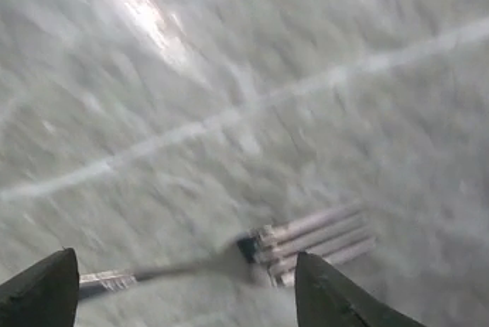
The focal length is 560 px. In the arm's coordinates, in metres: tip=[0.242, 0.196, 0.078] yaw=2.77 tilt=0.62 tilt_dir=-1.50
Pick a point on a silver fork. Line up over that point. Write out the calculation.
Silver fork: pixel (259, 258)
Spot straight below the gripper: (243, 193)
Offset right in the picture ≈ 0.007 m
Offset up in the picture ≈ -0.026 m
Picture right, in the arm's axes = (cos(yaw), sin(yaw)) = (cos(2.77), sin(2.77)) = (-0.932, 0.363)
Picture up, in the arm's axes = (-sin(yaw), cos(yaw)) = (-0.363, -0.932)
Move = offset right × picture right + offset up × picture up = 0.007 × (-0.932, 0.363) + (-0.026) × (-0.363, -0.932) = (0.003, 0.027) m
Goal = tip + move = (0.242, 0.196) + (0.003, 0.027) = (0.245, 0.223) m
Distance to move = √(0.003² + 0.027²) = 0.027 m
Already lined up (within 0.02 m)? 0.027 ≥ 0.02, so no
